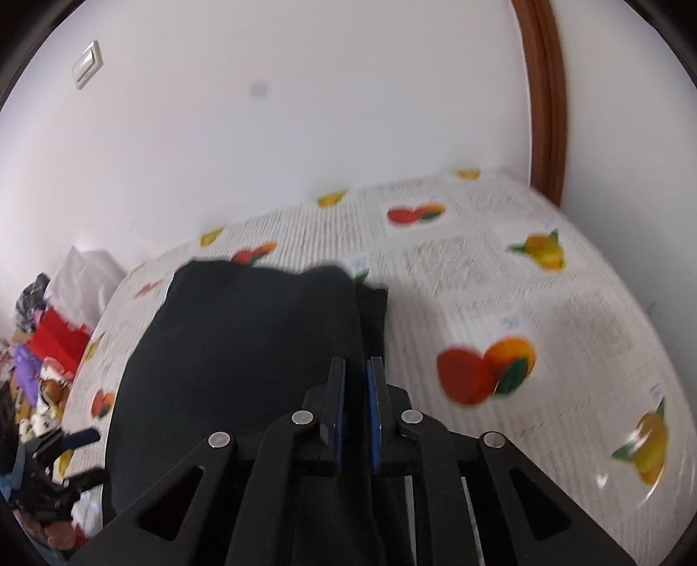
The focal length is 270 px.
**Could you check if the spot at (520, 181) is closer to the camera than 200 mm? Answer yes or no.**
No

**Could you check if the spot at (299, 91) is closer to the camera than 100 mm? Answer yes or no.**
No

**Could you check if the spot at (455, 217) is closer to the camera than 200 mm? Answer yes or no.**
No

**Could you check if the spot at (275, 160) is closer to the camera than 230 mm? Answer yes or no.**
No

